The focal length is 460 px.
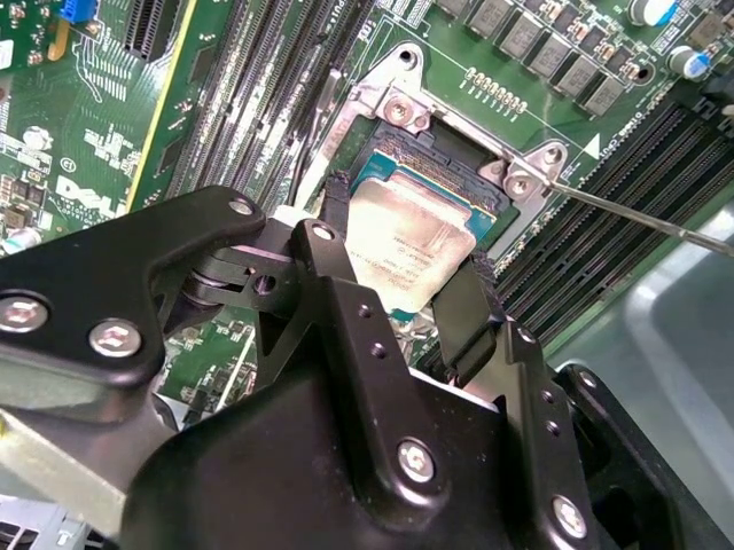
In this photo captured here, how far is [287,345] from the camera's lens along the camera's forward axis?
95 millimetres

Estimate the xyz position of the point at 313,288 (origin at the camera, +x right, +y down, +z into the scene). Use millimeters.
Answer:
(-10, 3, 92)

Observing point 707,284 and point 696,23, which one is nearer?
point 696,23

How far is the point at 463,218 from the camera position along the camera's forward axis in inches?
5.66

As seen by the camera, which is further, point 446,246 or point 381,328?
point 446,246

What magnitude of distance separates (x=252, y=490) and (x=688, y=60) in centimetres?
14.9

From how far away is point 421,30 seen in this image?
0.128 metres

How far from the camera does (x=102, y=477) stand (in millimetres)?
55

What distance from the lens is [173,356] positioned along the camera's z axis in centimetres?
20.8

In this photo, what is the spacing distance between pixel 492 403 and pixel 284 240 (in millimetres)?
61

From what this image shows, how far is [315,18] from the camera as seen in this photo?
0.126 meters

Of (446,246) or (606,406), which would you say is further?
(446,246)

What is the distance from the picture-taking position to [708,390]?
13.7 cm

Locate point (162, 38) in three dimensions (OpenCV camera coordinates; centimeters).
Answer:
(-5.7, -6.6, 12.7)

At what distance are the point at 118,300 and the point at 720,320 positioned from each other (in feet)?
0.552

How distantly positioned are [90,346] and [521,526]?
0.065 metres

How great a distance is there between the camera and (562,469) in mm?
76
